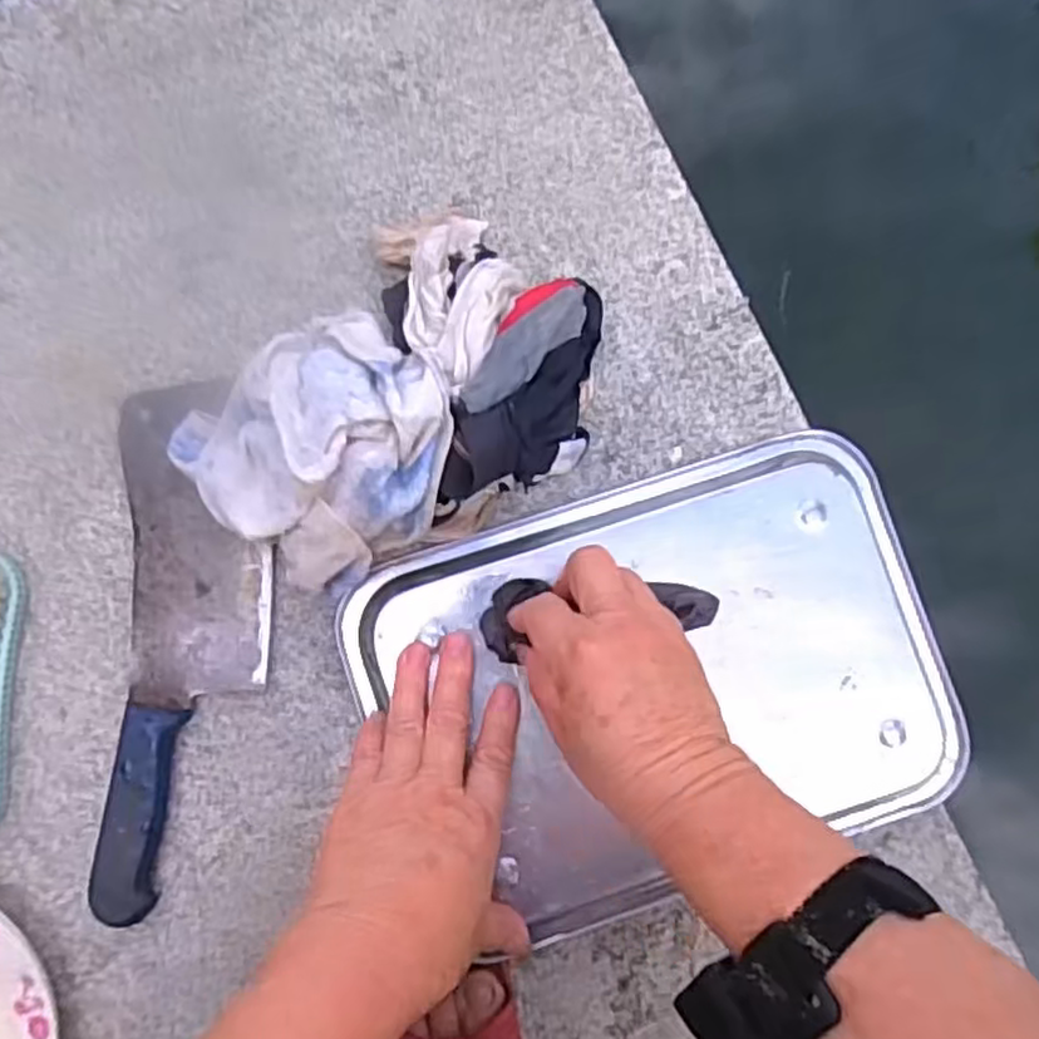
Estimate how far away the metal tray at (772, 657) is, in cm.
44.8
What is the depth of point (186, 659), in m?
0.44
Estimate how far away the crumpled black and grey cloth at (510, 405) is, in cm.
44.7
